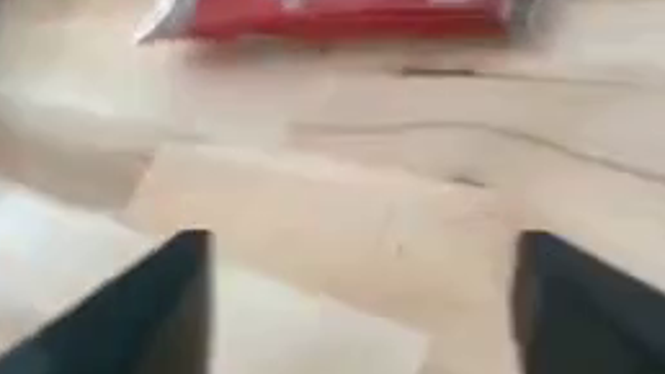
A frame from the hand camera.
What depth would a depth sensor at the camera report for the spot at (550, 27) in centimetres? Roughly is fine.
25

What depth would a depth sensor at the camera report for the spot at (52, 150) in centimetres? Roughly is fine.
38

What depth would a depth sensor at the camera report for the spot at (16, 261) in centimetres? Roughly is fine.
35

What depth would a depth sensor at the camera report for the spot at (202, 259) in centimetres? Roughly is fine.
10

What depth would a depth sensor at the camera report for the spot at (240, 163) in centimetres? Roughly is fine.
30

What depth would a depth sensor at the camera report for the spot at (125, 156) in centimetres? Roughly is fine.
34

